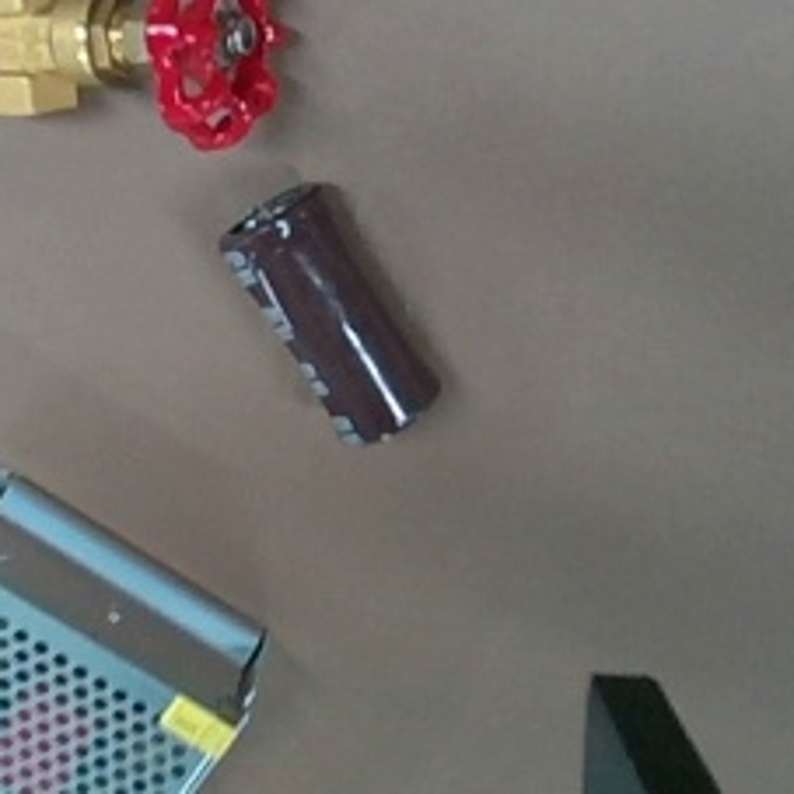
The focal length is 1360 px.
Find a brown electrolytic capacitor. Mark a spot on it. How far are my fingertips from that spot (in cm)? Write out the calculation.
Where the fingertips would meet: pixel (185, 747), depth ≈ 16.4 cm
Brown electrolytic capacitor: pixel (285, 253), depth ≈ 32.7 cm
Forward = object depth − fingertip depth = 32.7 − 16.4 = 16.3 cm
Right of the fingertips ≈ 1.4 cm
Down from the fingertips ≈ -5.8 cm
Total distance = √(forward² + right² + down²) = √(16.3² + 1.4² + (-5.8)²) = 17.4 cm
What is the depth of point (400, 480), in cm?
36.5
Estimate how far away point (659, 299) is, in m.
0.341
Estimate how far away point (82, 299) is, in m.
0.364
